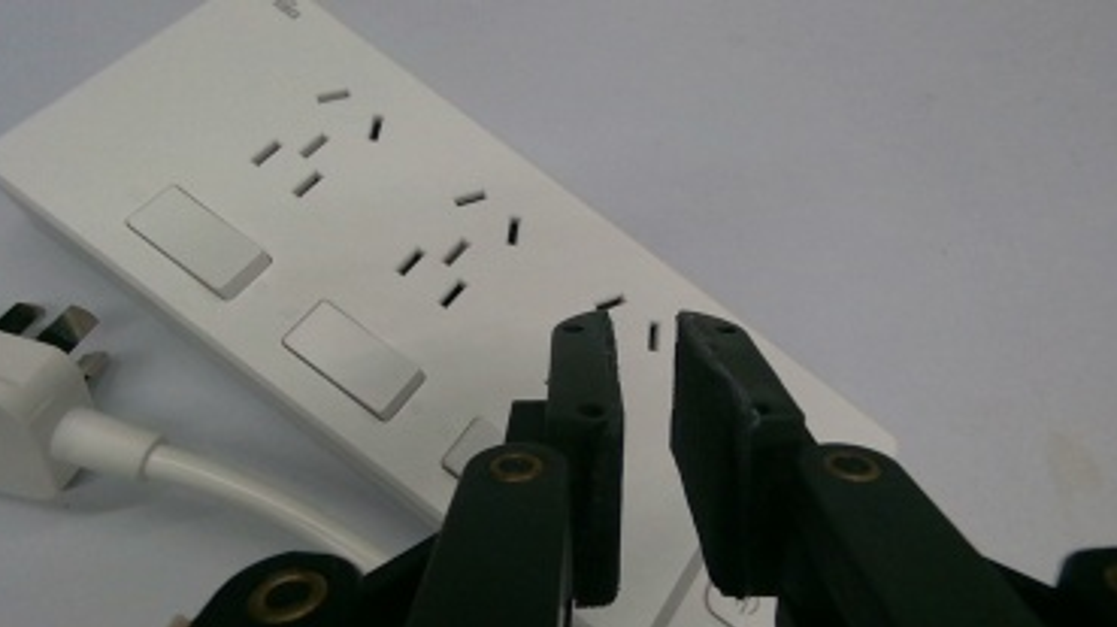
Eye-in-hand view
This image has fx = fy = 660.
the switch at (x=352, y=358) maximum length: 3.0 centimeters
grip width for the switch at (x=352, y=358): 1.3 centimeters
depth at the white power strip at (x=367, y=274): 15.4 centimeters
